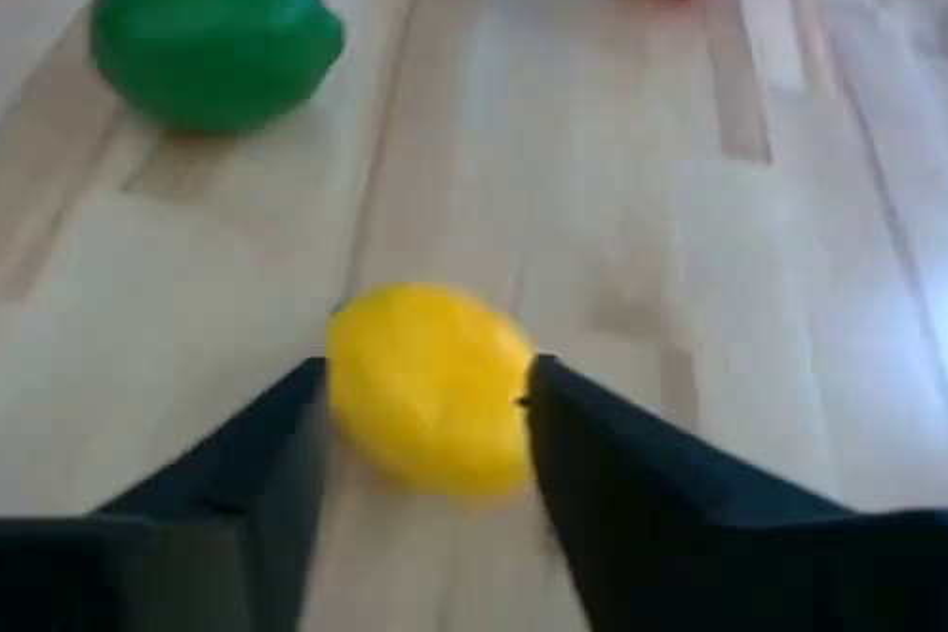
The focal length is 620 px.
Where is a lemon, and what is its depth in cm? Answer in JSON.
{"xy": [429, 385], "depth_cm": 15.8}
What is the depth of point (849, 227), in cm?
25.4
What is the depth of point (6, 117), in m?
0.241
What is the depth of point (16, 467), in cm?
17.6
